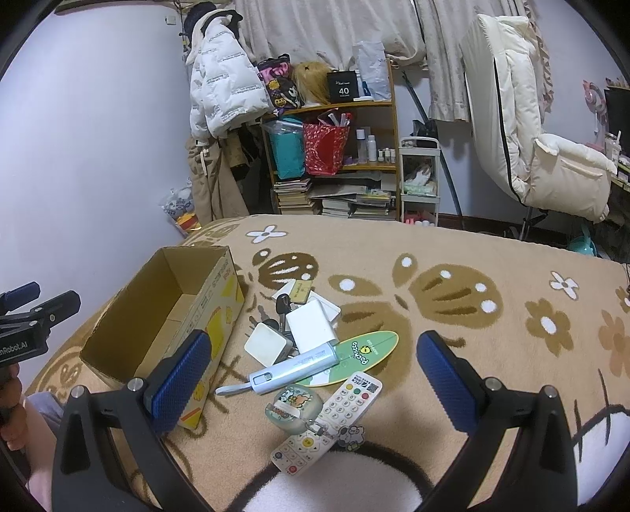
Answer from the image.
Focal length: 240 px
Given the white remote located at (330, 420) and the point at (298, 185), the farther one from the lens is the point at (298, 185).
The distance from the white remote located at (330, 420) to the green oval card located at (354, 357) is 92 millimetres.
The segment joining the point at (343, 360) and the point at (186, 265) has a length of 293 millimetres.
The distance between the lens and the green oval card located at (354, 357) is 286 millimetres.
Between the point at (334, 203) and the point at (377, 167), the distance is 301 millimetres.
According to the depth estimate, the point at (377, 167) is 1077 millimetres from the camera.
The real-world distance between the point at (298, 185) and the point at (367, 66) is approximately 718 millimetres.
